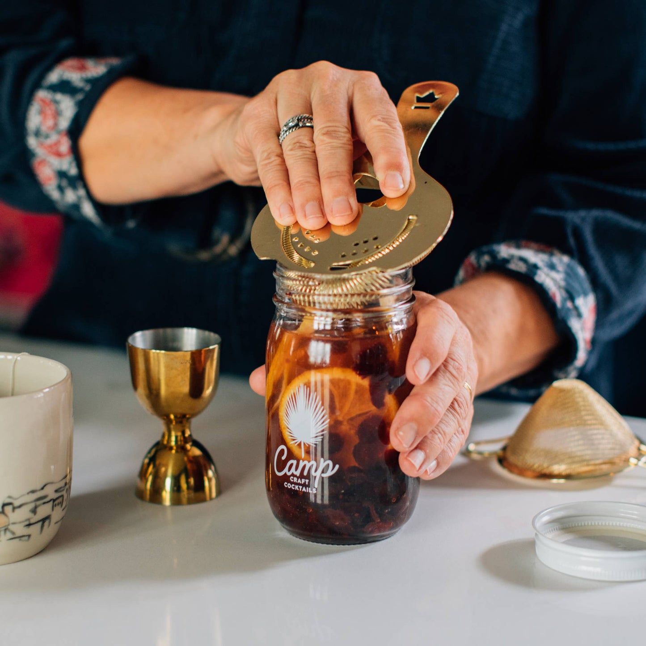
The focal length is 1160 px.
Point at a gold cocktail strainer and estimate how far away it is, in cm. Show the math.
Location: (373, 226)
Edges: (297, 301), (457, 88)
Span in the image = √((457 − 297)² + (301 − 88)²) = 266 px
Real span ≈ 12.7 cm
Depth = focal length × real span ÷ span in the image = 1160 × 12.7 ÷ 266 = 55.4 cm
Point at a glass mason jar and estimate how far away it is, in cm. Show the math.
Location: (339, 403)
Edges: (337, 543), (341, 278)
Span in the image = √((341 − 337)² + (543 − 278)²) = 265 px
Real span ≈ 12.6 cm
Depth = focal length × real span ÷ span in the image = 1160 × 12.6 ÷ 265 = 55.2 cm
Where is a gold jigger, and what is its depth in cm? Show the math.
Location: (175, 401)
Edges: (172, 327), (179, 503)
Span in the image = √((179 − 172)² + (503 − 327)²) = 176 px
Real span ≈ 9.4 cm
Depth = focal length × real span ÷ span in the image = 1160 × 9.4 ÷ 176 = 62.0 cm
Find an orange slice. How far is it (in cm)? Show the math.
Location: (327, 407)
Edges: (278, 422), (393, 394)
Span in the image = √((393 − 278)² + (422 − 394)²) = 118 px
Real span ≈ 5.5 cm
Depth = focal length × real span ÷ span in the image = 1160 × 5.5 ÷ 118 = 54.1 cm
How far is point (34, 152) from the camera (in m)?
0.86
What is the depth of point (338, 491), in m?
0.55
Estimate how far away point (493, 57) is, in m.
0.82
